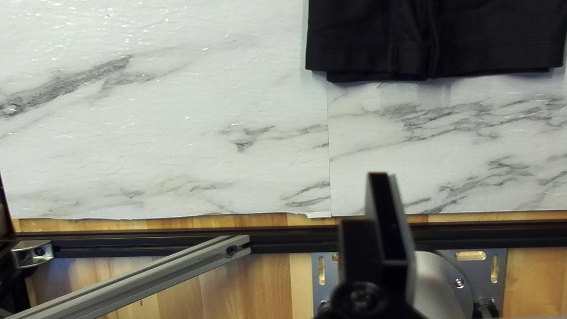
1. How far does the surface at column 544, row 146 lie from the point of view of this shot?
502 mm, roughly.
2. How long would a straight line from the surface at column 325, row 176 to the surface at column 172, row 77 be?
I get 161 mm.
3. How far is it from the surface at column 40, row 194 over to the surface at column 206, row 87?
Approximately 192 mm.
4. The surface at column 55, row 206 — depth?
Maybe 556 mm.
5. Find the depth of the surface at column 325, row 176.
I'd say 526 mm.
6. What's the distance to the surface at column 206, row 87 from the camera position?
The surface at column 206, row 87 sits about 510 mm away.
